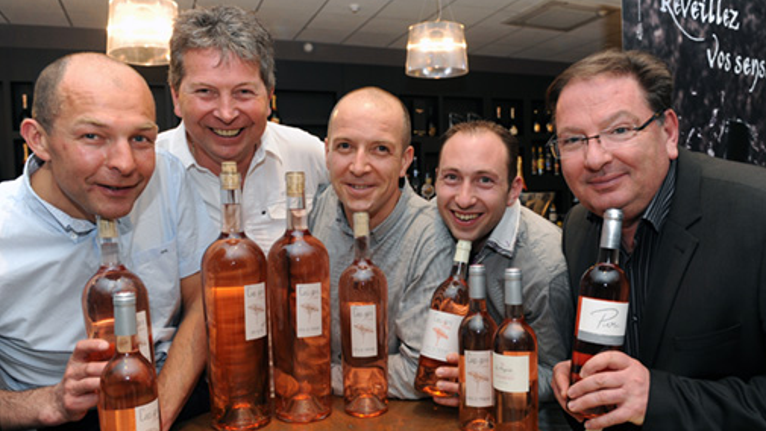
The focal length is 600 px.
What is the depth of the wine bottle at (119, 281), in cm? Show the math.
Opposite edges: (97, 217), (112, 352)
Physical size ≈ 26.0 cm
Apparent size = √((112 - 97)² + (352 - 217)²) = 136 px
Distance = focal length × physical size / apparent size = 600 × 26.0 / 136 = 114.7 cm
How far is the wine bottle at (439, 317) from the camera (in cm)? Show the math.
Opposite edges: (464, 240), (428, 396)
Physical size ≈ 34.9 cm
Apparent size = √((464 - 428)² + (396 - 240)²) = 160 px
Distance = focal length × physical size / apparent size = 600 × 34.9 / 160 = 130.9 cm
